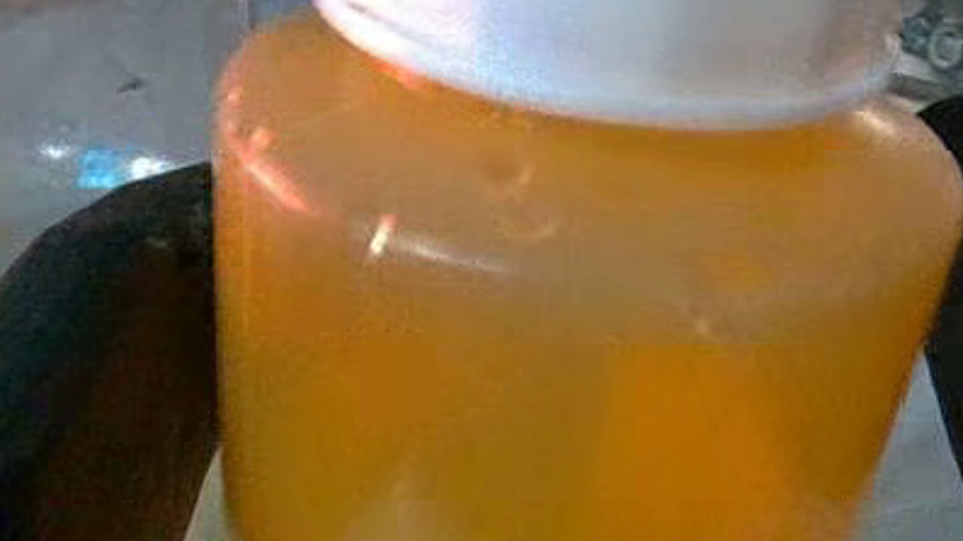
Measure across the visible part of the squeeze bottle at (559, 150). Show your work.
Physical size ~ 5.0 cm
Opposite edges: (217, 150), (942, 150)
Size in pixels = 942 - 217 = 725 px
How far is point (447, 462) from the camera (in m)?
0.06
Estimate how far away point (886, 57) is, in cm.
6.8
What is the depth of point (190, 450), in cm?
7.5
